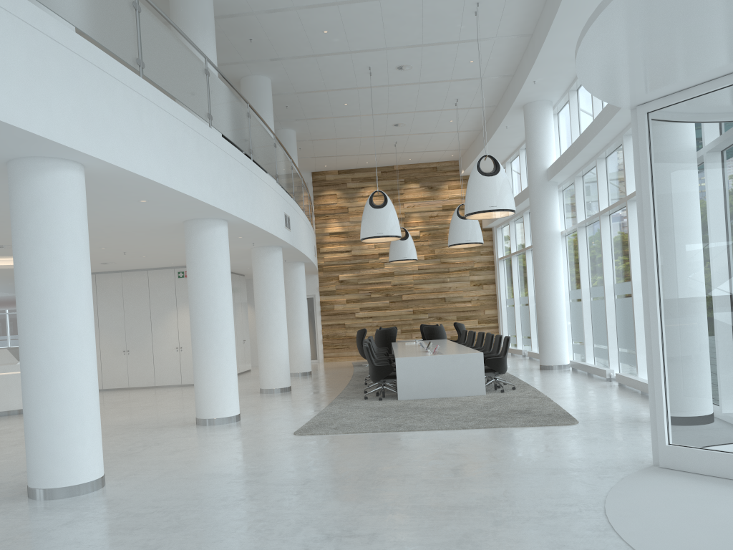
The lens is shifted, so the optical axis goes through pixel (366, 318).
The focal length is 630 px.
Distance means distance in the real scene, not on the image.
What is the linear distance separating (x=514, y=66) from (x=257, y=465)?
35.8 feet

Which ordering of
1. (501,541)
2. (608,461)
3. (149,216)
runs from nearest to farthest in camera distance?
1. (501,541)
2. (608,461)
3. (149,216)

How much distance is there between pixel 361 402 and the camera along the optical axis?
1093cm

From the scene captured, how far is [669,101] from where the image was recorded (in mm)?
5220

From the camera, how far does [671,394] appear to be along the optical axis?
5.38m

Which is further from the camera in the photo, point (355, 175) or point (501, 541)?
point (355, 175)

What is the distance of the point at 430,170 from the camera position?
22059mm

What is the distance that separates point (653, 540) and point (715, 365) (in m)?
1.89

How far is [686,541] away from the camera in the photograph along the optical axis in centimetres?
378

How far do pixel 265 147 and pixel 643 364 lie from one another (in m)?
7.66

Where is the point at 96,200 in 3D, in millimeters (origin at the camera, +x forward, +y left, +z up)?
(7736, 3293, 1447)

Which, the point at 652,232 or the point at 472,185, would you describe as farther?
the point at 472,185

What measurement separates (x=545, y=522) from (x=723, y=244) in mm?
2606

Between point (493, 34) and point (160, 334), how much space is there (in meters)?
10.6

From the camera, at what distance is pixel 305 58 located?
12.7 metres

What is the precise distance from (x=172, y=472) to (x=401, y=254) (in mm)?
13153

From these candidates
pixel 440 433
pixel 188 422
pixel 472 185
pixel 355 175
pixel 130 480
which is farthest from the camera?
pixel 355 175

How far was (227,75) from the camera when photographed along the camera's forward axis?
13.3m

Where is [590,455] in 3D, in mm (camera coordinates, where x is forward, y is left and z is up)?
(6076, -2141, -1309)

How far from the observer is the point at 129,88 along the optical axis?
21.5 feet

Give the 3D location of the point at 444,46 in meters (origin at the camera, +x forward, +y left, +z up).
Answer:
(12.54, -1.55, 5.37)

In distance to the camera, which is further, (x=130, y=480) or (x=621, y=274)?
(x=621, y=274)

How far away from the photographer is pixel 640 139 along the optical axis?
5454 mm
